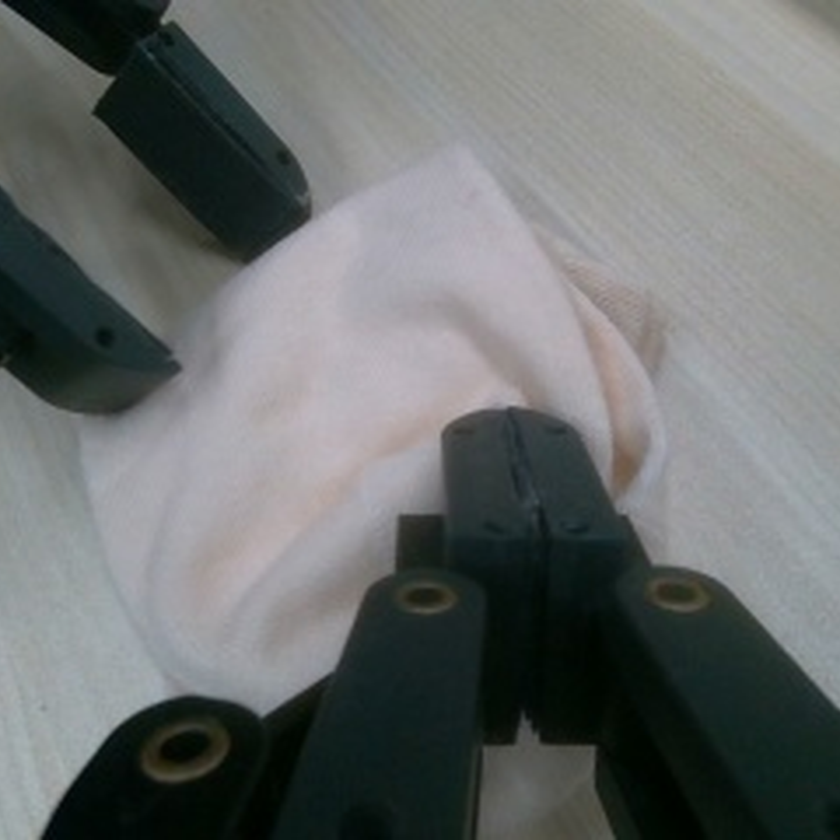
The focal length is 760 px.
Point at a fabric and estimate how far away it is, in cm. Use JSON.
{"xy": [414, 316], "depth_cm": 10.8}
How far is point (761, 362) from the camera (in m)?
0.13
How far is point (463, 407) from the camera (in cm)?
10.2
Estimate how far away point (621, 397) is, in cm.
10.3
